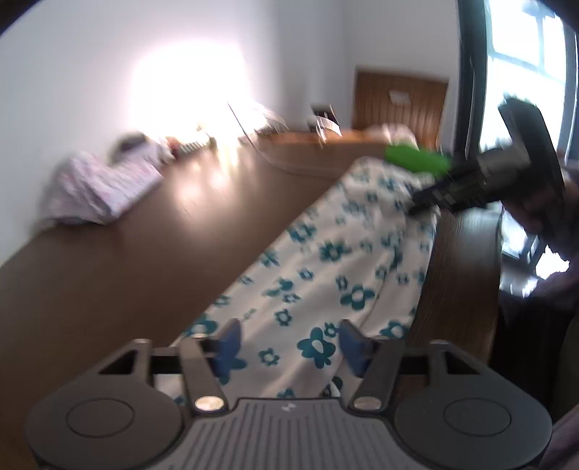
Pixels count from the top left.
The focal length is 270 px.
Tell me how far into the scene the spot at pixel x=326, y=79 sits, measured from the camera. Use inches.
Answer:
40.9
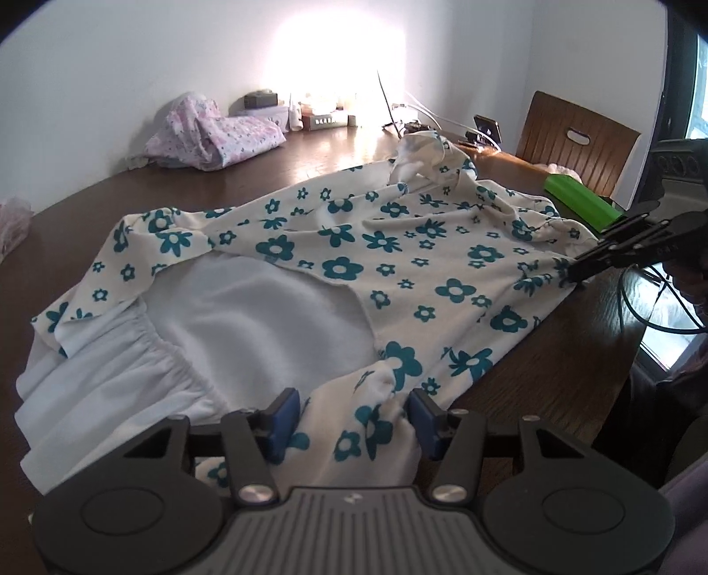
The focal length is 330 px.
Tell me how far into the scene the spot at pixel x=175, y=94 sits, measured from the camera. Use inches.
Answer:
19.8
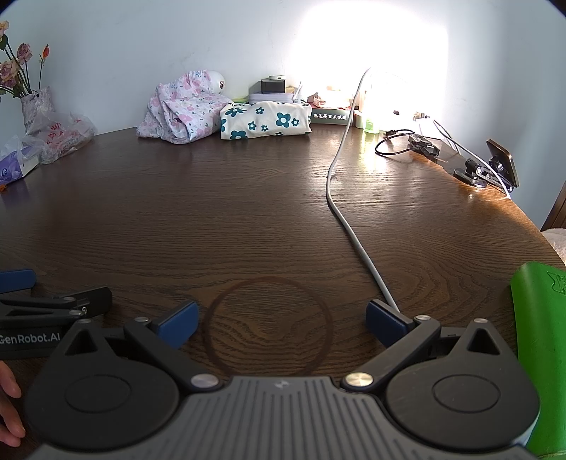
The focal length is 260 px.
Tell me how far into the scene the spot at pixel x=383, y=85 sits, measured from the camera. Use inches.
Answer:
21.4
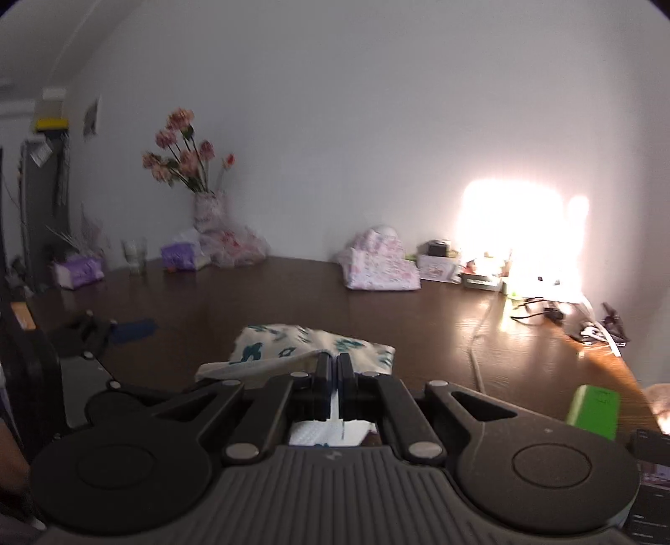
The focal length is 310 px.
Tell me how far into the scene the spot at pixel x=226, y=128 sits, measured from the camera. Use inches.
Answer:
42.0
